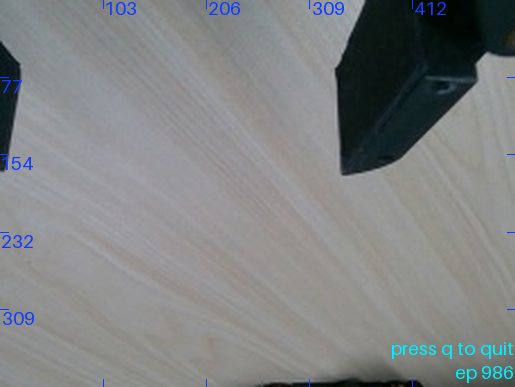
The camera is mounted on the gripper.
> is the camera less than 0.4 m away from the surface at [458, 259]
yes
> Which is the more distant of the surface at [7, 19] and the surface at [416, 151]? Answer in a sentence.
The surface at [416, 151], it's more distant.
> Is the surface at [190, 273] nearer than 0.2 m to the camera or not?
no
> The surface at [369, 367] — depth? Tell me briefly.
Roughly 0.336 m from the viewpoint.
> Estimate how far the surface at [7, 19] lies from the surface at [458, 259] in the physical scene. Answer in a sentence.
It comes to 0.242 m.
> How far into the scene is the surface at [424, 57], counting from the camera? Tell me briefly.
0.066 m, roughly.
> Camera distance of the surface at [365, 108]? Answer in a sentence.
The surface at [365, 108] sits about 0.086 m away.
